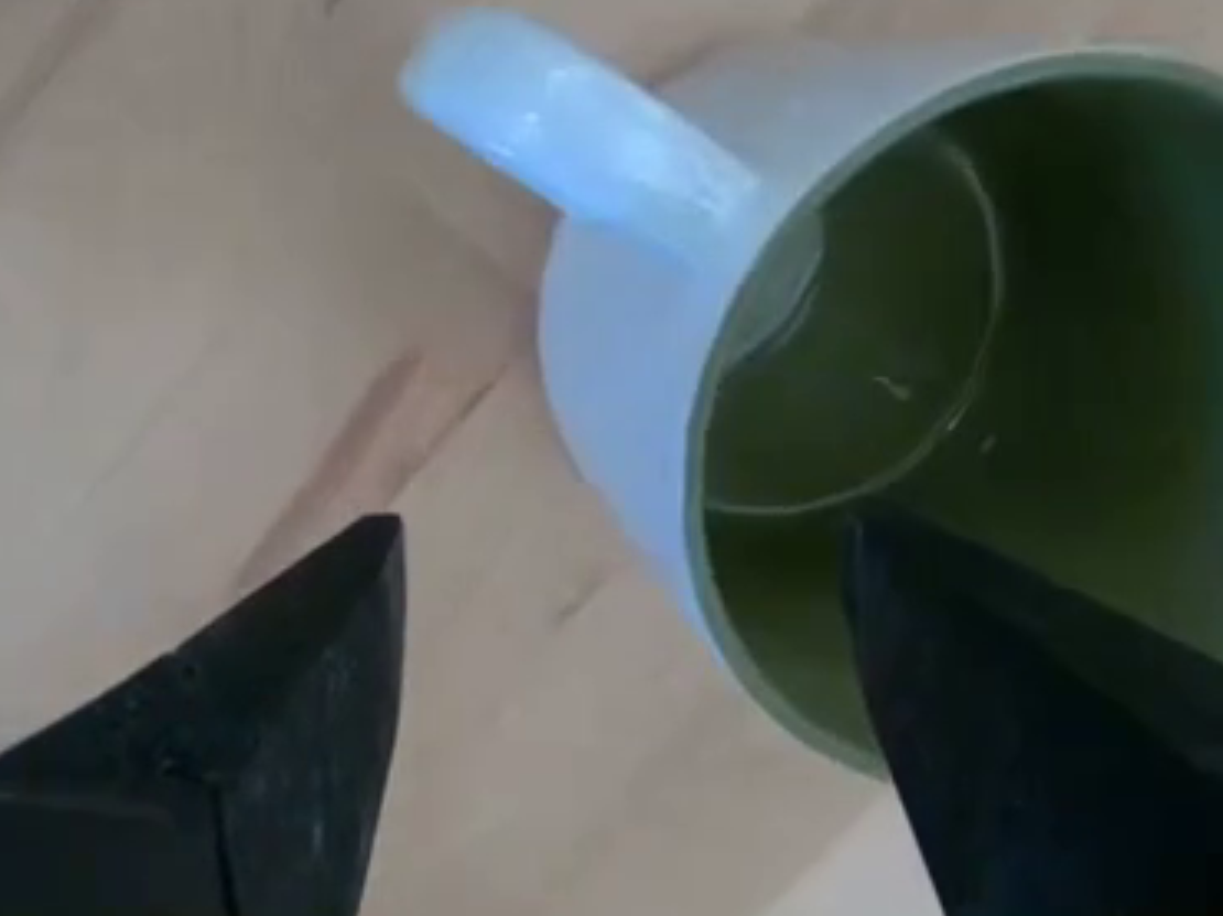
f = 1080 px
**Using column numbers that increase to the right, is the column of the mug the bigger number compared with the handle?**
Yes.

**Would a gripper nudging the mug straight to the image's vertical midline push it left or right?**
Left.

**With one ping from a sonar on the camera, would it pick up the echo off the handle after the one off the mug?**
No.

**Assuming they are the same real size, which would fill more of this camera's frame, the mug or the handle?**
The handle.

